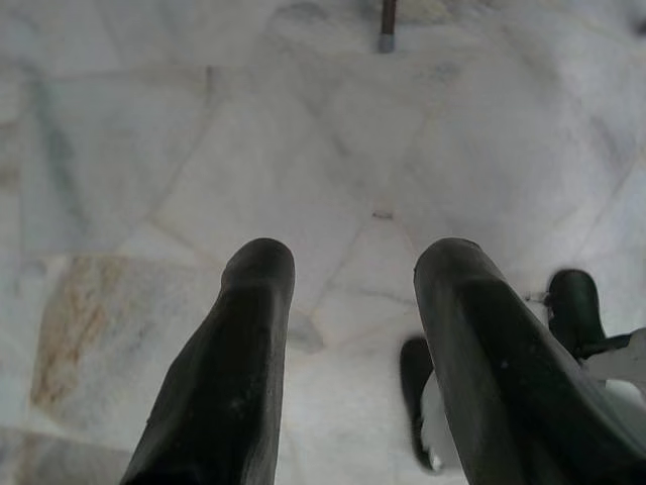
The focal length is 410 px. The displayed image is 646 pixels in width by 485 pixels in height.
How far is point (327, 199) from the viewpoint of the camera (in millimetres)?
647

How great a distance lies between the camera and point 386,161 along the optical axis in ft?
2.110

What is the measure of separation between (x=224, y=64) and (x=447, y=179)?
1.354 ft

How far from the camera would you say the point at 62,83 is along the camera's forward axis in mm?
757

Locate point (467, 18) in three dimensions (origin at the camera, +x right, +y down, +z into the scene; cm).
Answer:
(22.9, -35.9, 64.4)

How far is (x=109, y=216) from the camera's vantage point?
26.55 inches

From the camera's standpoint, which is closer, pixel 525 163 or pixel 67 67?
pixel 525 163

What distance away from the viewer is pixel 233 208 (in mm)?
659

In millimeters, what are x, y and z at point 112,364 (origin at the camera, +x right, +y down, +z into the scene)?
(-344, 195, 658)

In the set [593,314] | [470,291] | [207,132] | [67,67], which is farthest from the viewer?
[67,67]

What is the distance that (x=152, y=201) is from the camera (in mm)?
671

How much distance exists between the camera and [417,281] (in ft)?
0.345

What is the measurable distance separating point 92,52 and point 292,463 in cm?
81.1

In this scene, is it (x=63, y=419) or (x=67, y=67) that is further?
(x=67, y=67)

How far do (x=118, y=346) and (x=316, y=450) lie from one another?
358 millimetres

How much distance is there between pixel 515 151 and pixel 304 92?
13.60 inches

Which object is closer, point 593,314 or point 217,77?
point 593,314

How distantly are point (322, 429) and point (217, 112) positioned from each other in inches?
21.03

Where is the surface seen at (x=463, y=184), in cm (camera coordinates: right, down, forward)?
(21.7, -9.3, 63.2)

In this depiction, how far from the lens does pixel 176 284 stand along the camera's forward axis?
2.161 ft

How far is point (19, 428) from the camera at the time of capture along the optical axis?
661mm

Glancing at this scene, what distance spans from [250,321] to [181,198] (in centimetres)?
64.6

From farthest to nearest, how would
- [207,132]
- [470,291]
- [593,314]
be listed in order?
[207,132] → [593,314] → [470,291]
